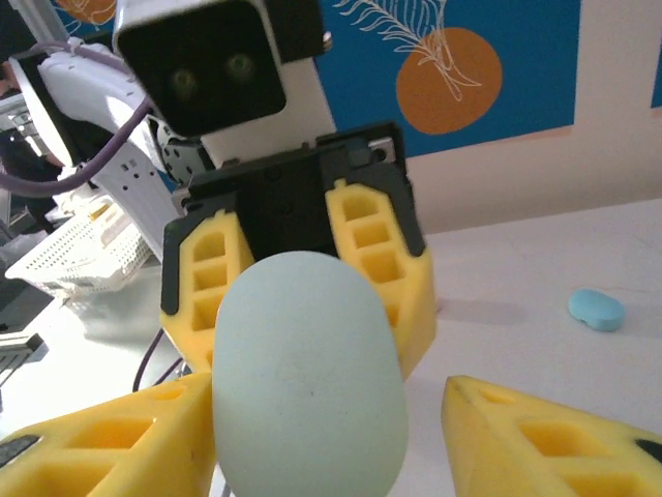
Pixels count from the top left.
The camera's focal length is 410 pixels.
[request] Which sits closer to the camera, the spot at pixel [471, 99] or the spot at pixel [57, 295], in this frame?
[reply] The spot at pixel [471, 99]
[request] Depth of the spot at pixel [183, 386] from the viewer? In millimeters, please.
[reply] 82mm
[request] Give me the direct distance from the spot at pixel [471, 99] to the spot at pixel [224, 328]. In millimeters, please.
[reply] 667mm
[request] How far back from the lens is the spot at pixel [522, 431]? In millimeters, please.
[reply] 68mm
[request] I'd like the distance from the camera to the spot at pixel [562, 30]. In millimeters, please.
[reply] 581mm
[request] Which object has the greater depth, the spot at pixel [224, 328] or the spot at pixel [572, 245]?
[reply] The spot at pixel [572, 245]
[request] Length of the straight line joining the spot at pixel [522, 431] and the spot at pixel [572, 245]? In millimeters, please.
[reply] 641mm
